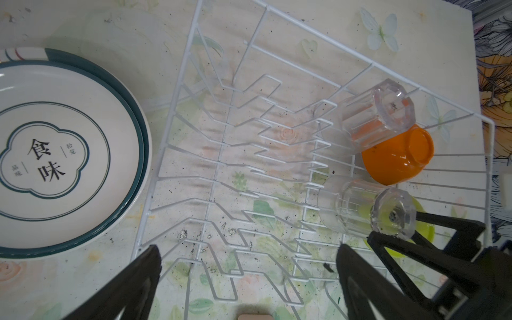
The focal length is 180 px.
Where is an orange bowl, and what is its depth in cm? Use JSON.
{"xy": [397, 159], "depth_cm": 28.1}
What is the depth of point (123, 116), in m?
0.206
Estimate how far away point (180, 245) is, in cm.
24.9
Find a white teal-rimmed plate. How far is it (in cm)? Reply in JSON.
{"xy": [75, 139], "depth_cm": 20.0}
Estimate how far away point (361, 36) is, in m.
0.368
